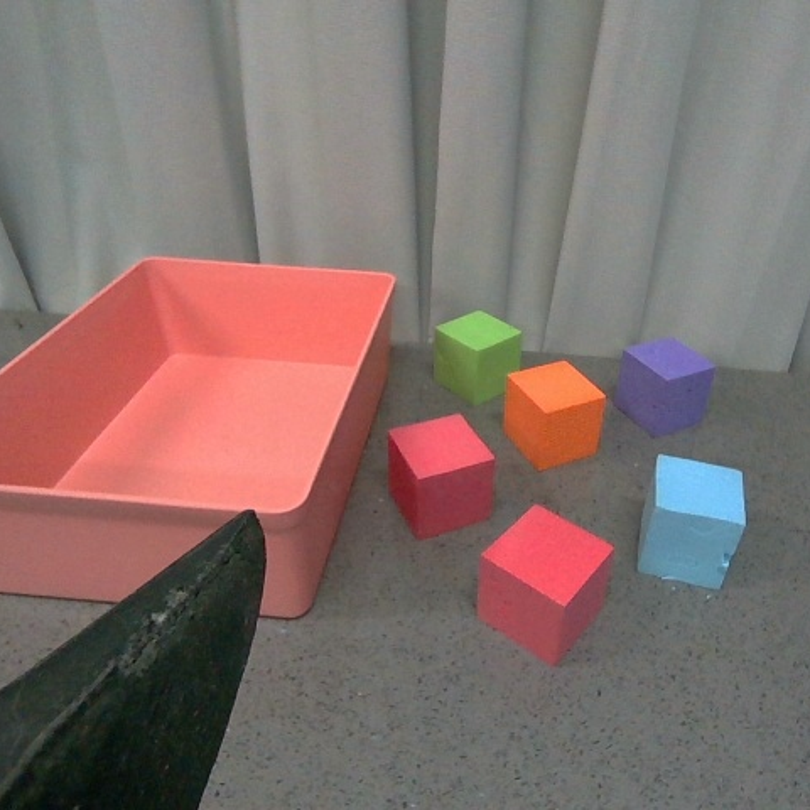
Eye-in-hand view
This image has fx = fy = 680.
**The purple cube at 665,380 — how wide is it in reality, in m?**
0.082 metres

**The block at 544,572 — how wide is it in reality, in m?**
0.080 metres

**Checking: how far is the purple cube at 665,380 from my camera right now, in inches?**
22.9 inches

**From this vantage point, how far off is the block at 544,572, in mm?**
393 millimetres

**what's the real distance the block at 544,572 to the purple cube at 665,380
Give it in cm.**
25.6 centimetres

